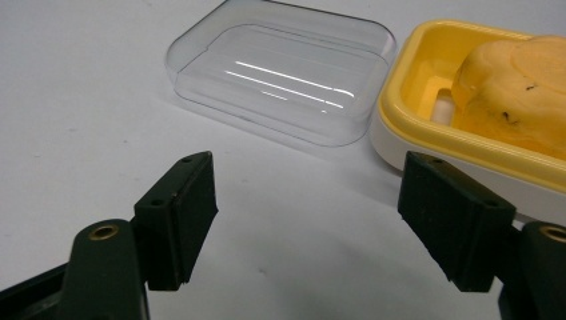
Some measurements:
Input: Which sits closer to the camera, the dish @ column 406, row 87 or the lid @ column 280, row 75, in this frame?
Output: dish
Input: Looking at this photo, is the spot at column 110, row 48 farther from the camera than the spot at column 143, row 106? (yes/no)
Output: yes
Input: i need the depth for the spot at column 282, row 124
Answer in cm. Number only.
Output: 16
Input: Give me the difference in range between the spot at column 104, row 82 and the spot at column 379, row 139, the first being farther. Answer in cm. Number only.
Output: 6
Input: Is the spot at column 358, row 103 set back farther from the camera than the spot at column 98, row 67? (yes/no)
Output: no
